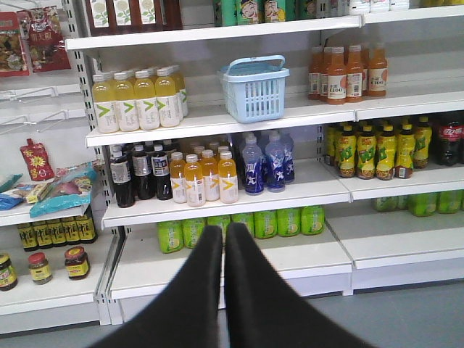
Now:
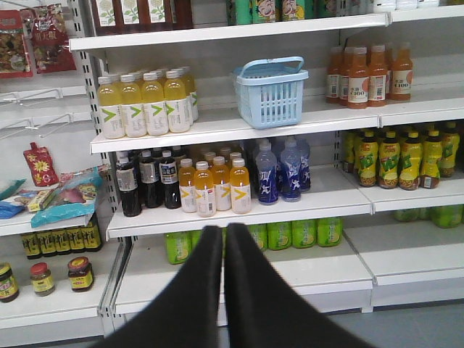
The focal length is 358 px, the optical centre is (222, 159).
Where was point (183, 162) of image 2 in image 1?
[173, 155]
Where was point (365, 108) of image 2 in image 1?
[343, 104]
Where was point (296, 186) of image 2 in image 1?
[280, 177]
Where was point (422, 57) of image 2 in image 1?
[396, 56]
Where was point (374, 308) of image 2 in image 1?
[354, 291]
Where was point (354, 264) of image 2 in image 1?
[335, 250]
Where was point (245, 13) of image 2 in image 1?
[230, 15]
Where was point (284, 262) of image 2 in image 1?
[271, 249]
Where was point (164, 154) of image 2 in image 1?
[155, 148]
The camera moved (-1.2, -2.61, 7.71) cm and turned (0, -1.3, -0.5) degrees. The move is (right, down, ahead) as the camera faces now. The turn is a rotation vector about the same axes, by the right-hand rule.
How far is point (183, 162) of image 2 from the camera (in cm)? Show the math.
Match in image 1: (173, 155)
Lens distortion: small
Corrected for the turn = (173, 155) rotated by (0, 1.3, 0.5) degrees = (181, 155)
Parallax in y = 155 - 162 = -7 px, too small to triangulate
Depth by eye ≈ 119.0 cm
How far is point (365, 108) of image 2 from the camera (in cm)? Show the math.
Match in image 1: (343, 104)
Lens distortion: small
Corrected for the turn = (343, 104) rotated by (0, 1.3, 0.5) degrees = (353, 105)
Parallax in x = 353 - 365 = -12 px
Pixels from centre = 353 - 222 = 131 px
Depth = (focal length × move right - pixels from centre × move ahead) / parallax = (358 × (-1.2) - 131 × 7.71) / (-12) = (-429.6 - 1010.01) / (-12) = -1439.61 / (-12) = 120.0 cm
